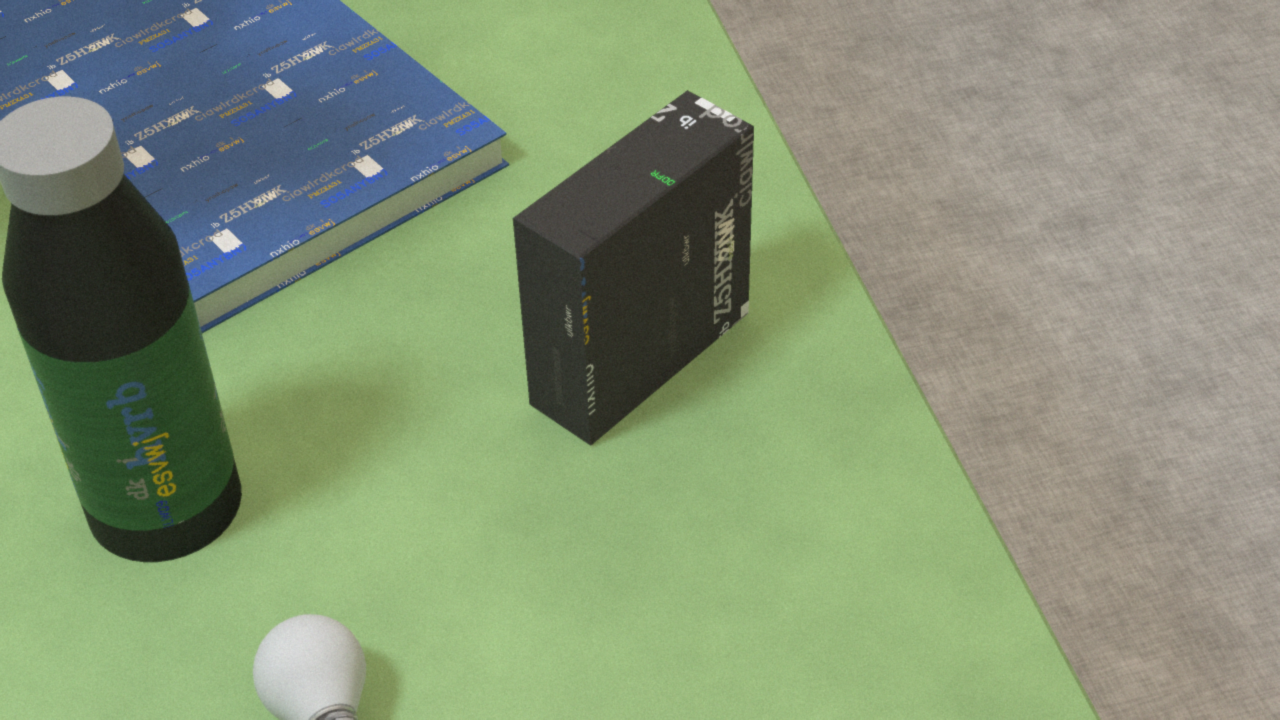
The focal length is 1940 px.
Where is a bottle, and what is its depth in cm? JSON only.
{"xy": [113, 337], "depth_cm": 50.0}
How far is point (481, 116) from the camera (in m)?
0.68
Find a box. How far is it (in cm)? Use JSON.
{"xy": [635, 264], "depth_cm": 56.0}
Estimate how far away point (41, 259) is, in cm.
48.7
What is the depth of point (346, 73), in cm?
69.8
